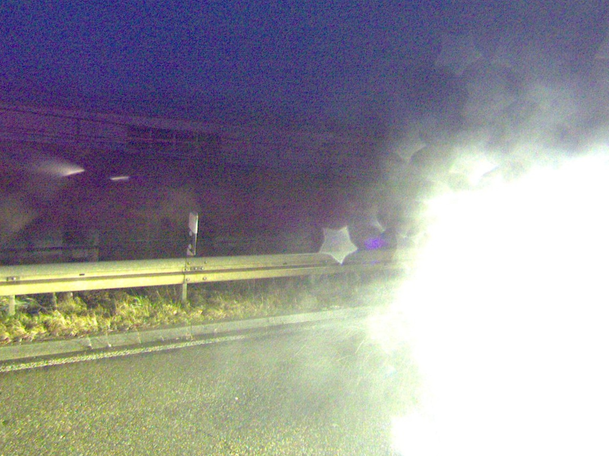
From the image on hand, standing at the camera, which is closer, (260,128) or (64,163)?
(64,163)

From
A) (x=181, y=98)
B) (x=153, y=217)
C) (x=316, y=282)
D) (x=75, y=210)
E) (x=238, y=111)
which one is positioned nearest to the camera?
(x=316, y=282)

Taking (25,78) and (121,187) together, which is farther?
(25,78)

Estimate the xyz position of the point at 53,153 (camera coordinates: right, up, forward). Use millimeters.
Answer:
(-7587, 2159, 14971)

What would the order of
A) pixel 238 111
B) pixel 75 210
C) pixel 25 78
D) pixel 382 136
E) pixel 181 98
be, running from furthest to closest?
pixel 382 136, pixel 238 111, pixel 181 98, pixel 25 78, pixel 75 210

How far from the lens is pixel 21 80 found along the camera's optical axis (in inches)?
804

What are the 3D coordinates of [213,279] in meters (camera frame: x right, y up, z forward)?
(-1.24, -0.67, 7.03)

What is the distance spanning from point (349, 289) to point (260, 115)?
20.8 meters

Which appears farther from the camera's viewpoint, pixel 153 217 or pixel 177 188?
pixel 153 217

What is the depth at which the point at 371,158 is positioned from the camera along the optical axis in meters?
31.6

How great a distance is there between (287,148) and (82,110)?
427 inches

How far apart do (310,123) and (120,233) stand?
11.8 m

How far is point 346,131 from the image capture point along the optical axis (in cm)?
3016

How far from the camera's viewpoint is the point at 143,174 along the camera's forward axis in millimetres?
16668

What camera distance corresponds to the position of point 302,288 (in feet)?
24.1

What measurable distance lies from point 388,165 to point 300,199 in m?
11.2

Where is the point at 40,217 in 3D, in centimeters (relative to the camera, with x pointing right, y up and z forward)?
(-1147, 39, 2158)

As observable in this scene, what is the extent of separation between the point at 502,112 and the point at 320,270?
33.3 meters

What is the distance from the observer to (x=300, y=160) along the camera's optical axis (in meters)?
28.8

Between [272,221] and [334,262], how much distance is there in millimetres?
20657

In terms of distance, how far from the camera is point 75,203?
17.4m

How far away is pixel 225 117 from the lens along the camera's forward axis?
26024mm

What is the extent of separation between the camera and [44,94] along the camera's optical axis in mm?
21125
